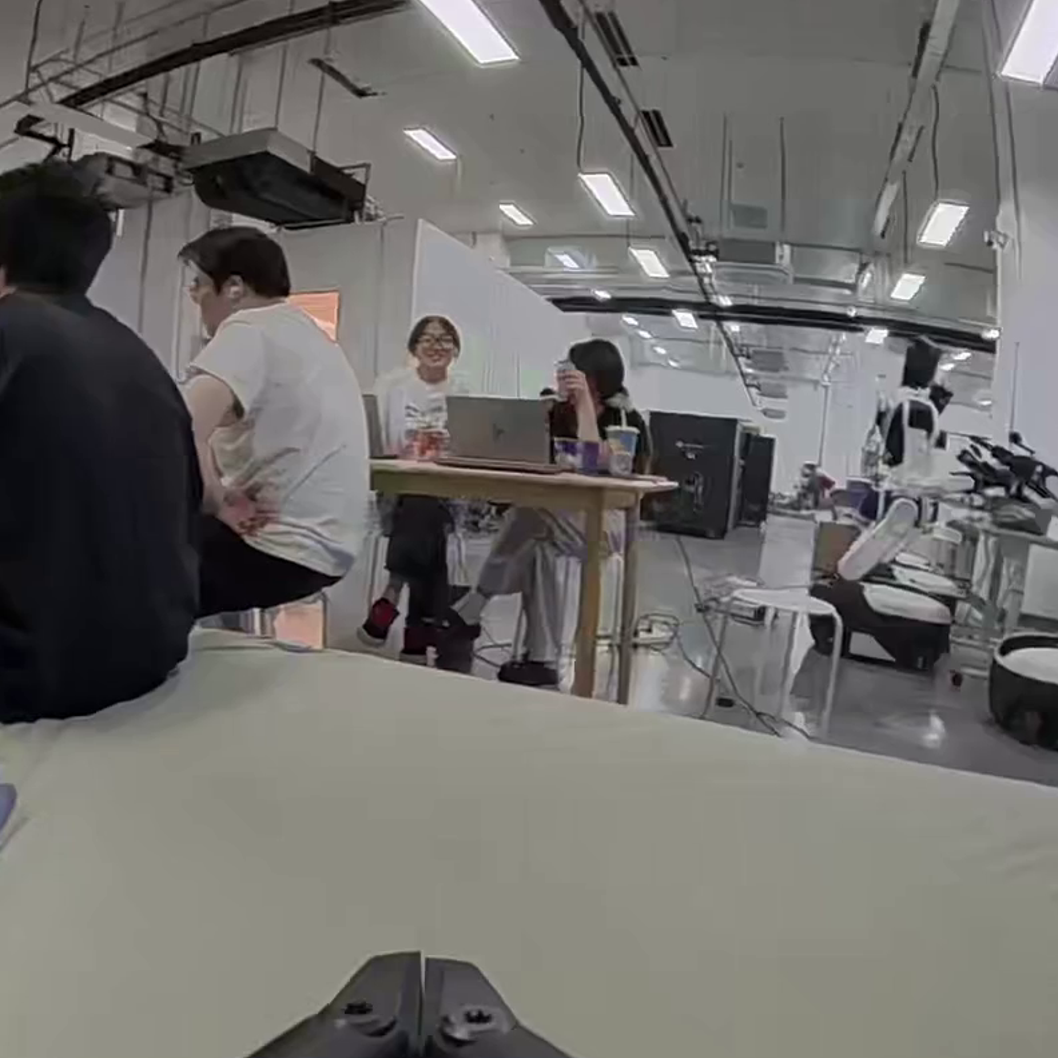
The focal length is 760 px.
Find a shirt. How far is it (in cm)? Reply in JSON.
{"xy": [297, 448], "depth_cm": 150.4}
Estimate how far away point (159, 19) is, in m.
4.63
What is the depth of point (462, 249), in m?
6.91
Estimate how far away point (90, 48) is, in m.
5.03
